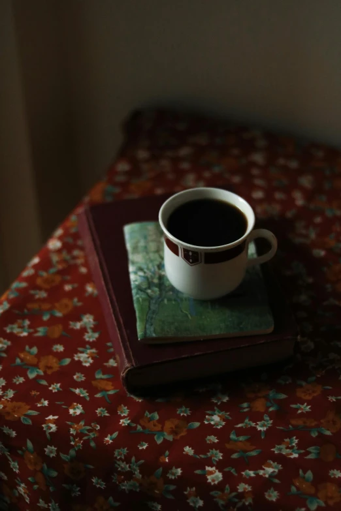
**Tell me the width of the book cover located at 123,314 in the real world. [millimeters] Just the number.**
147

**how long is the cup rim located at 207,248
[millimeters] Just the number.**
78

**Any idea how wide the stack of book located at 172,315 is? [millimeters] Just the number.**
159

**For my lab report, what is the width of the green patterned book cover located at 182,308? [millimeters] Just the number.**
131

**The white coffee cup located at 210,260 less wide than 40 millimeters?**
no

**Work out how far the green patterned book cover located at 182,308 is from the stack of book located at 172,315. [millimeters] Just the number.**
12

